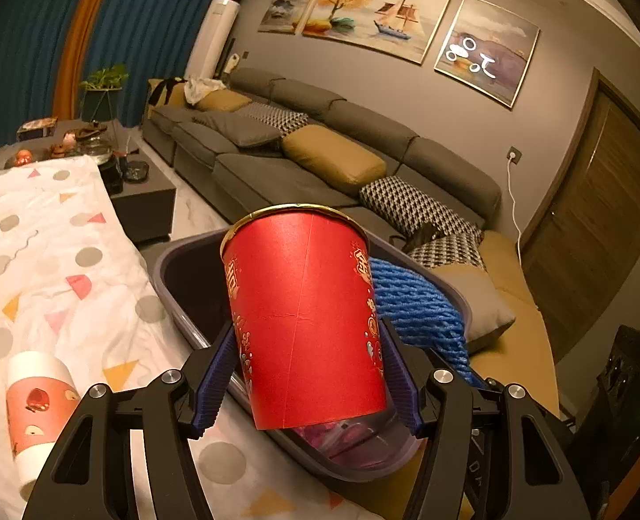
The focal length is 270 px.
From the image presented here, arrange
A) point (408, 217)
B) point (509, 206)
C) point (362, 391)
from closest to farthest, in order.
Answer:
point (362, 391), point (408, 217), point (509, 206)

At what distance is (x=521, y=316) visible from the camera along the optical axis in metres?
0.55

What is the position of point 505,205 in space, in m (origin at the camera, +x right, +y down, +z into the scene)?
(1.167, -0.340, 1.375)

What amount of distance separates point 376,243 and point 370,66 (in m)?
1.95

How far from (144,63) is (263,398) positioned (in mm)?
3293

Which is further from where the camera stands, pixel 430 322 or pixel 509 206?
pixel 509 206

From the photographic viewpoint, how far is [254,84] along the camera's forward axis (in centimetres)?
198.7

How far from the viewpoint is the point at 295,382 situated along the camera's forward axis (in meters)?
0.08

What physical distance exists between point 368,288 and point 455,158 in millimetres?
1617

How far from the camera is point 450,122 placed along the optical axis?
56.50 inches

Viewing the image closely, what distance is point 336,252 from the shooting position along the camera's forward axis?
0.336ft

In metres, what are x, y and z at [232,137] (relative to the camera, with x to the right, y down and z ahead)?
(-0.519, -0.739, 1.443)

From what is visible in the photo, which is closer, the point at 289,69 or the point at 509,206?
the point at 509,206

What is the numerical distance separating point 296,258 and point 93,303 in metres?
0.20

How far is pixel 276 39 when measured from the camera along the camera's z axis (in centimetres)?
195.1

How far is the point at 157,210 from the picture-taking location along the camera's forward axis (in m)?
0.80

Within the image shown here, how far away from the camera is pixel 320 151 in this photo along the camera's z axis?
4.830 feet
